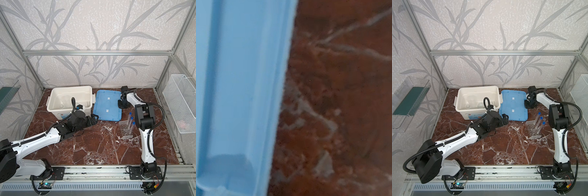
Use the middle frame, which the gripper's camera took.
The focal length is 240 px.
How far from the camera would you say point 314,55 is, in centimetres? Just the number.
8.5
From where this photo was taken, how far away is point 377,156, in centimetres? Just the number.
9.2
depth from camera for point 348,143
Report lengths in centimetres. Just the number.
9.0
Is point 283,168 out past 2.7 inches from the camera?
yes
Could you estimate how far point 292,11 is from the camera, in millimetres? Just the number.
77
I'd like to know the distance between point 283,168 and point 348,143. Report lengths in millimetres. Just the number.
24
